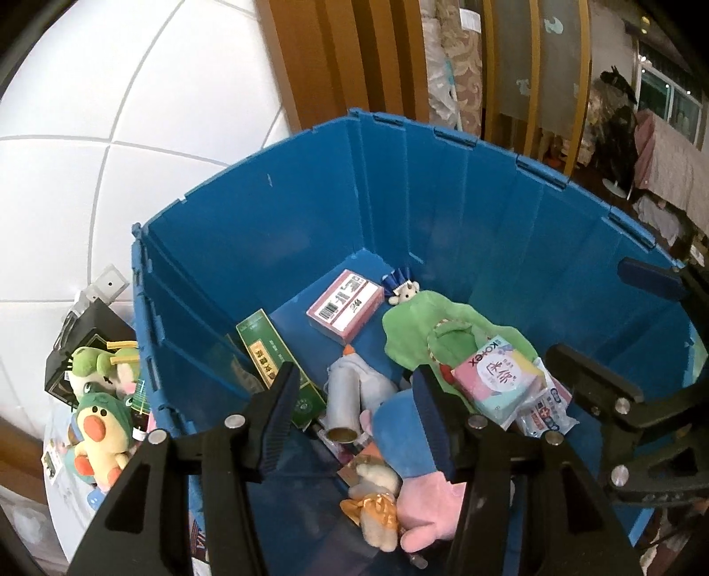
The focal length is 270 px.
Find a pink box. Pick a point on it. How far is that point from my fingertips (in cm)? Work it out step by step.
Where the fingertips would meet: pixel (352, 370), depth ≈ 13.1 cm
Pink box: pixel (346, 306), depth ≈ 45.2 cm
Forward = object depth - fingertip depth = 45.2 - 13.1 = 32.1 cm
Right of the fingertips ≈ -1.1 cm
Down from the fingertips ≈ -2.4 cm
Total distance = √(forward² + right² + down²) = √(32.1² + (-1.1)² + (-2.4)²) = 32.2 cm
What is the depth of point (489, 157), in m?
0.249
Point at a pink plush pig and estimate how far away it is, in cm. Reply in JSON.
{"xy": [426, 501], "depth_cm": 19.8}
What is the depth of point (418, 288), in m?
0.500
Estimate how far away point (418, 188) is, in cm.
36.9
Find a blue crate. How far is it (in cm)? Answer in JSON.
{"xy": [275, 231], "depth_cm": 43.6}
